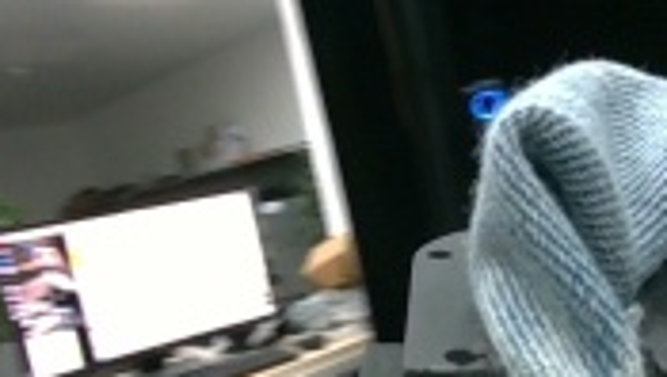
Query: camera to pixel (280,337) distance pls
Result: 2257 mm
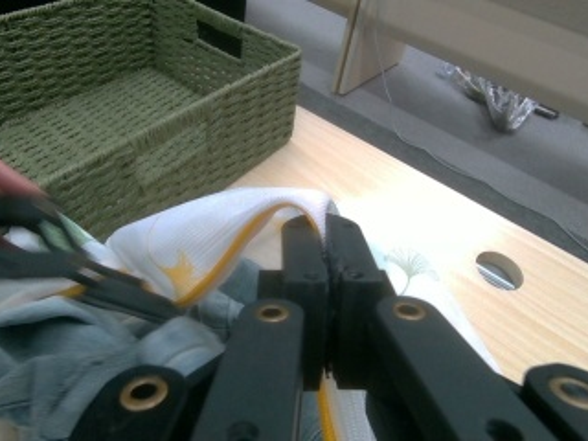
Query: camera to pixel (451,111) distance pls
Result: 1949 mm
